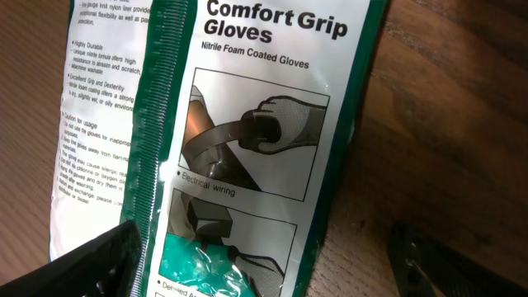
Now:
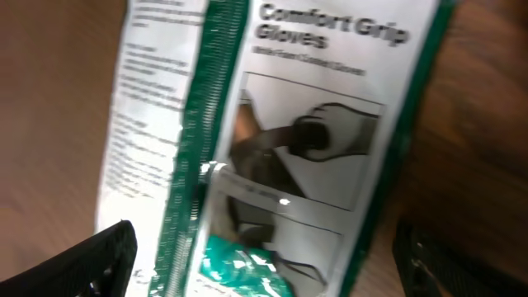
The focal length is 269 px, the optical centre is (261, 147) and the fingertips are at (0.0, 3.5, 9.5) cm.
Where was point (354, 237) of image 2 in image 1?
[309, 226]
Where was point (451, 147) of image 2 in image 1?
[393, 134]
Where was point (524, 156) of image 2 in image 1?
[456, 140]
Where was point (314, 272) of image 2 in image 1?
[272, 264]
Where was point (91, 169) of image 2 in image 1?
[44, 175]
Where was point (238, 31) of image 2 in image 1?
[186, 27]
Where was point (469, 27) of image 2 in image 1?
[401, 20]
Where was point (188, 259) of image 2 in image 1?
[147, 262]
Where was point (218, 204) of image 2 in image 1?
[173, 202]
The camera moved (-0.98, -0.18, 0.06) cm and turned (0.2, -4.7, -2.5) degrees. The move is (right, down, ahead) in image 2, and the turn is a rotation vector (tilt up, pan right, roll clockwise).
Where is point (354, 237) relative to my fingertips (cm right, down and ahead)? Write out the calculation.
In image 1: (309, 226)
Lens distortion: small
Without the rotation = (309, 226) rotated by (-0.2, 4.7, 2.5) degrees = (329, 231)
Disparity in x = 329 - 354 = -25 px
Pixels from centre = 329 - 261 = 68 px
Depth = (focal length · move right - pixels from centre · move ahead) / disparity = (269 · (-0.98) - 68 · 0.06) / (-25) = (-263.62 - 4.08) / (-25) = -267.7 / (-25) = 10.7 cm
Right of the camera = (x - centre x) · depth / focal length = (354 - 261) · 10.7 / 269 = 3.7 cm
Down from the camera = (y - centre y) · depth / focal length = (237 - 147) · 10.7 / 269 = 3.6 cm
Offset = (right, down, depth) - fingertips = (3.7, 3.6, 10.7) - (0.0, 3.5, 9.5) = (3.7, 0.1, 1.2) cm
Would the fingertips close on that exact spot? maybe
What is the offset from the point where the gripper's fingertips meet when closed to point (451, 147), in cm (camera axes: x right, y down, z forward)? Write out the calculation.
In image 1: (393, 134)
Lens distortion: small
Without the rotation = (393, 134) rotated by (-0.2, 4.7, 2.5) degrees = (422, 141)
Disparity in x = 422 - 451 = -29 px
Pixels from centre = 422 - 261 = 161 px
Depth = (focal length · move right - pixels from centre · move ahead) / disparity = (269 · (-0.98) - 161 · 0.06) / (-29) = (-263.62 - 9.66) / (-29) = -273.28 / (-29) = 9.4 cm
Right of the camera = (x - centre x) · depth / focal length = (451 - 261) · 9.4 / 269 = 6.6 cm
Down from the camera = (y - centre y) · depth / focal length = (147 - 147) · 9.4 / 269 = 0.0 cm
Offset = (right, down, depth) - fingertips = (6.6, 0.0, 9.4) - (0.0, 3.5, 9.5) = (6.6, -3.5, -0.1) cm
Would the fingertips close on that exact spot? no
